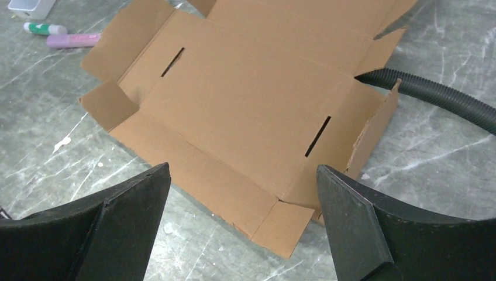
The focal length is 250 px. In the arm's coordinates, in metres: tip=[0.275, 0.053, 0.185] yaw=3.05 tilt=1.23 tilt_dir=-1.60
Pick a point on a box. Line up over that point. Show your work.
Box: at (231, 98)
Going straight down, the gripper lands at: (269, 202)
Gap right in the picture ≈ -0.053 m
Gap up in the picture ≈ 0.150 m
Picture right, in the arm's axes = (cos(yaw), sin(yaw)) = (cos(3.05), sin(3.05)) = (-0.996, 0.091)
Picture up, in the arm's axes = (-sin(yaw), cos(yaw)) = (-0.091, -0.996)
Move = gap right · picture right + gap up · picture up = -0.053 · (-0.996, 0.091) + 0.150 · (-0.091, -0.996) = (0.039, -0.154) m
Target = tip + move = (0.275, 0.053) + (0.039, -0.154) = (0.314, -0.101) m
Distance to move = √(0.039² + (-0.154)²) = 0.159 m
Already lined up (within 0.02 m)? 0.159 ≥ 0.02, so no
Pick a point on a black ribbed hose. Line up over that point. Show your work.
Black ribbed hose: at (478, 112)
Going straight down, the gripper lands at: (269, 202)
Gap right in the picture ≈ 0.249 m
Gap up in the picture ≈ 0.099 m
Picture right, in the arm's axes = (cos(yaw), sin(yaw)) = (cos(3.05), sin(3.05)) = (-0.996, 0.091)
Picture up, in the arm's axes = (-sin(yaw), cos(yaw)) = (-0.091, -0.996)
Move = gap right · picture right + gap up · picture up = 0.249 · (-0.996, 0.091) + 0.099 · (-0.091, -0.996) = (-0.257, -0.076) m
Target = tip + move = (0.275, 0.053) + (-0.257, -0.076) = (0.018, -0.023) m
Distance to move = √((-0.257)² + (-0.076)²) = 0.268 m
Already lined up (within 0.02 m)? 0.268 ≥ 0.02, so no
